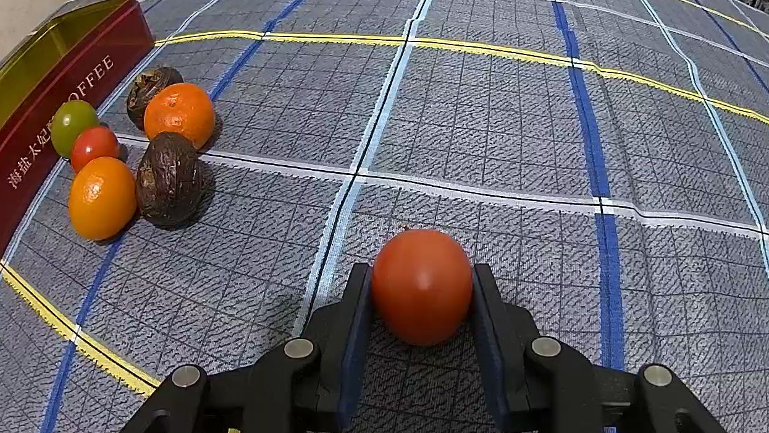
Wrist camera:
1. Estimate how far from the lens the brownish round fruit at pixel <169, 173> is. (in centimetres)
12.7 centimetres
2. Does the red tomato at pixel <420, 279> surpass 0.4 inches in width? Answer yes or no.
Yes
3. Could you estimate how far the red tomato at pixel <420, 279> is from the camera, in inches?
3.9 inches
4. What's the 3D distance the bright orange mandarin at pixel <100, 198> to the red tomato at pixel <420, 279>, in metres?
0.138 metres
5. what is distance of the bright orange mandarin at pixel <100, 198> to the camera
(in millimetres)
120 millimetres
